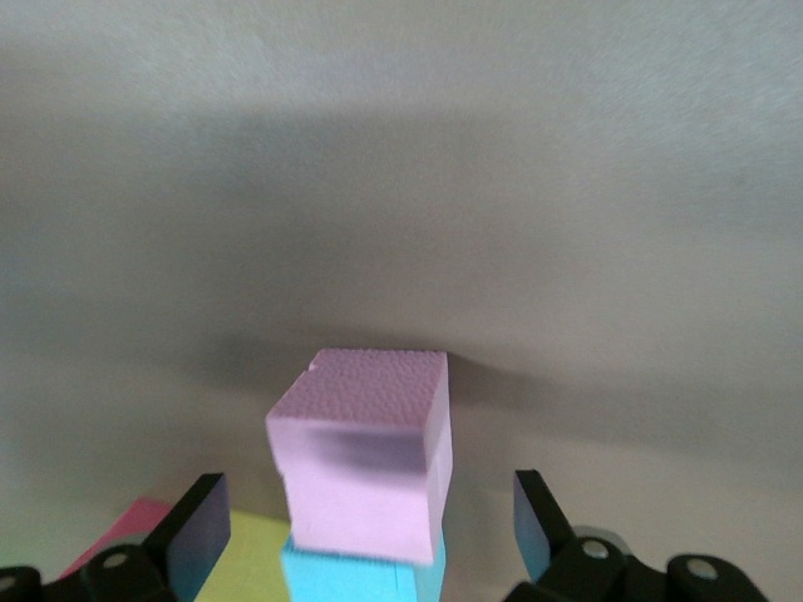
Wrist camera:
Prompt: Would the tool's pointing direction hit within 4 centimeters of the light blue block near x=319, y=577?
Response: no

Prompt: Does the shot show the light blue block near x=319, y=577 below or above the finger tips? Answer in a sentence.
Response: The light blue block near x=319, y=577 appears below the finger tips in the shot.

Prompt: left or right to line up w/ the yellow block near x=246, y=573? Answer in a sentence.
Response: Relative to the end effector, the yellow block near x=246, y=573 falls on the left.

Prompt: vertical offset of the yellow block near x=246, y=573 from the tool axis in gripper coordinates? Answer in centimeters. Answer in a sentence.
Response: The TCP, moving up or down in gripper coordinates to center on the yellow block near x=246, y=573, needs to go 9 centimeters down.

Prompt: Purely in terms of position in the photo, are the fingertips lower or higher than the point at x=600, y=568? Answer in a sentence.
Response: In the photo, the fingertips appear higher than the point at x=600, y=568.

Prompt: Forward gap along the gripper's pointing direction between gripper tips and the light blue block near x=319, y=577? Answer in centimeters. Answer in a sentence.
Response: To be level with the light blue block near x=319, y=577, the gripper must still advance 3 centimeters.

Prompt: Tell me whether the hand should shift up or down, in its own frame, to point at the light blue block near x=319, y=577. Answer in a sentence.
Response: In the gripper's own frame, the vertical direction toward the light blue block near x=319, y=577 is down.

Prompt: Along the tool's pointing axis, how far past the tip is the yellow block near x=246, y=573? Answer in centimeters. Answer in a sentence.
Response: For the fingertips to be even with the yellow block near x=246, y=573, the arm must advance 7 centimeters.

